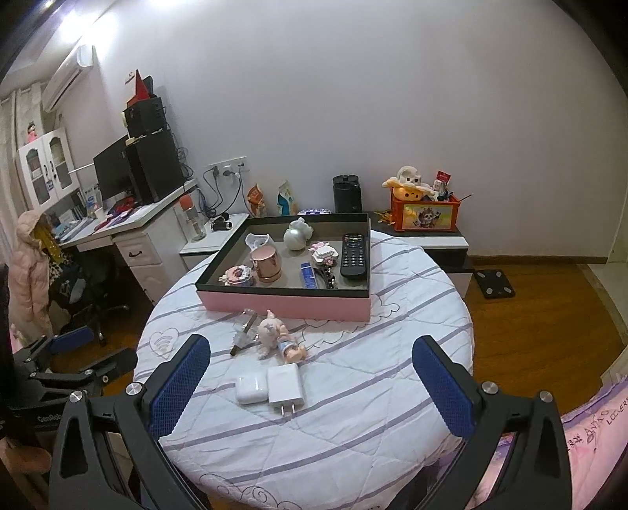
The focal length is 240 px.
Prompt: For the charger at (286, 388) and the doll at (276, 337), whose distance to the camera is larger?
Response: The doll.

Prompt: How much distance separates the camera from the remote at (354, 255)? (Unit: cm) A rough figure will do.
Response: ~43 centimeters.

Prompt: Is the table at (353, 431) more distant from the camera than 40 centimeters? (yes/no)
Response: No.

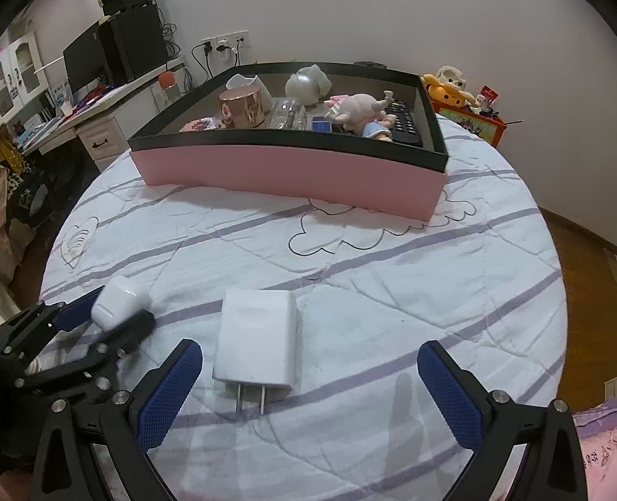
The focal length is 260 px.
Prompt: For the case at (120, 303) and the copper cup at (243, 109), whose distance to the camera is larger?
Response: The copper cup.

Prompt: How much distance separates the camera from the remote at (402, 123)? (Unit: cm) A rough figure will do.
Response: ~25 centimeters.

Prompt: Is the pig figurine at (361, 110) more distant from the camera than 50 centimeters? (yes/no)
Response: No.

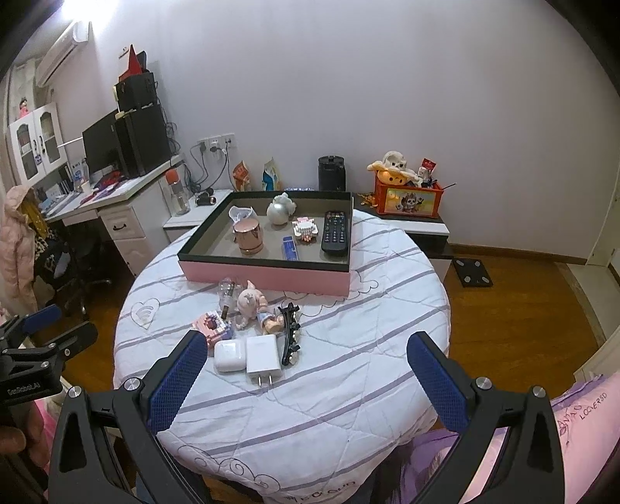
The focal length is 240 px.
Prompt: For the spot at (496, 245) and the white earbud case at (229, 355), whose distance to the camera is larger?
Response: The spot at (496, 245).

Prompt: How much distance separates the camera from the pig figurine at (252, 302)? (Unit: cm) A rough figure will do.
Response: ~31 centimeters.

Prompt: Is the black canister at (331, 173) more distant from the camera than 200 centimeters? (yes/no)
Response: No.

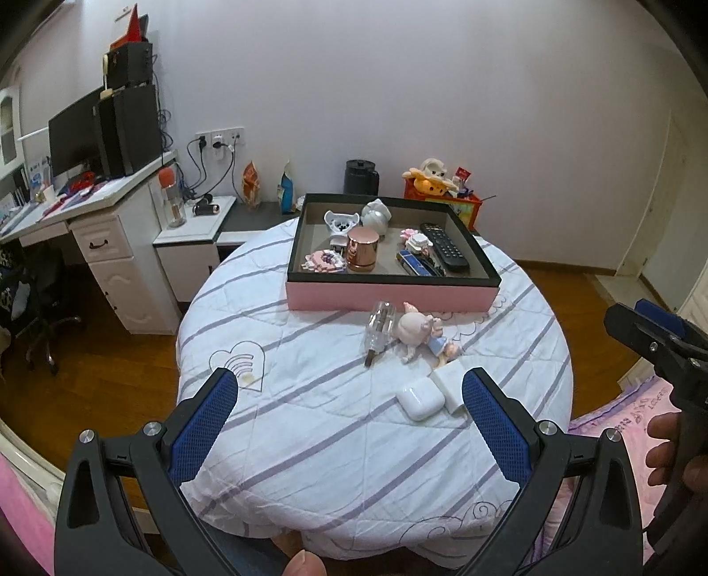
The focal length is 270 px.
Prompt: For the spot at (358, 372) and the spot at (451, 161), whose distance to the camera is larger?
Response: The spot at (451, 161).

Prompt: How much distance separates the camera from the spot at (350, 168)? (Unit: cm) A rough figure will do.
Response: ~110 centimeters.

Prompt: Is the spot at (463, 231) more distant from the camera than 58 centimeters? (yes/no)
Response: No.

